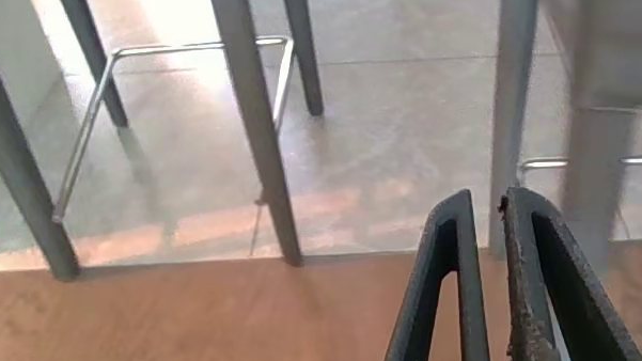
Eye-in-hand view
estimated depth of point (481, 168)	119.0 cm
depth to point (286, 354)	93.6 cm
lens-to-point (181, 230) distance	116.2 cm
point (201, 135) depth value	136.0 cm
